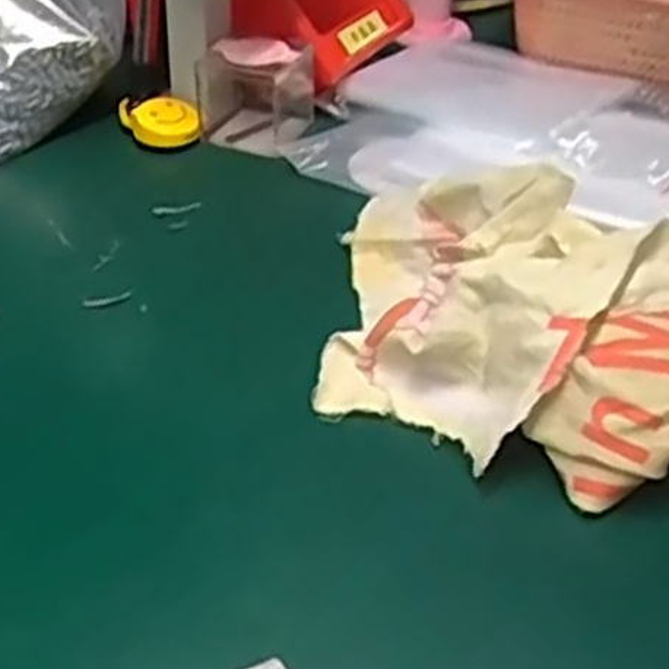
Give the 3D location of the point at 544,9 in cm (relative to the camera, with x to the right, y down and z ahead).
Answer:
(14.6, -22.6, 74.5)

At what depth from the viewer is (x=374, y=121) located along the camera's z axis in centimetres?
68.2

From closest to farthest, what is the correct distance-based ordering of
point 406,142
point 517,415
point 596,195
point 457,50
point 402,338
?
point 517,415 → point 402,338 → point 596,195 → point 406,142 → point 457,50

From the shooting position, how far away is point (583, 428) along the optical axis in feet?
1.36

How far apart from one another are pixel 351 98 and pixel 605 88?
0.539 feet

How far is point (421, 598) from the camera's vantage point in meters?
0.45

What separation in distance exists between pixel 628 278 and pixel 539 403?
0.211 ft

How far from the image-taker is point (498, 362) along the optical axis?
44.3cm

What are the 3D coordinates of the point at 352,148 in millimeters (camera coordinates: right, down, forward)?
(11, -114, 657)

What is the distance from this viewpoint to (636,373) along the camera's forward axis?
16.50 inches

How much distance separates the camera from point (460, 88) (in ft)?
2.28

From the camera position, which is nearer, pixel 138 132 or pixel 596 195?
pixel 596 195

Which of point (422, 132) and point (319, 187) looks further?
point (422, 132)

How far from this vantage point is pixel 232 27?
677 millimetres

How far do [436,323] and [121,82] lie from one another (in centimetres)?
32.3

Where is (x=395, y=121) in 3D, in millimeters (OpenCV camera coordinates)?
(39, -135, 681)

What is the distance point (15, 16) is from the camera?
63.9cm

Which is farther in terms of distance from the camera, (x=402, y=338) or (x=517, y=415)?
(x=402, y=338)

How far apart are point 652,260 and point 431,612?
0.560 feet

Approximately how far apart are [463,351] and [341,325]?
0.08 metres

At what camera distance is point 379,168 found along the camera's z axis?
63.7cm

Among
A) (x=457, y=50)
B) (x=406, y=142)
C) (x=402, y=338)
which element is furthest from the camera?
(x=457, y=50)

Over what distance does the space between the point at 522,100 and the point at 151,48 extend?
0.776 feet
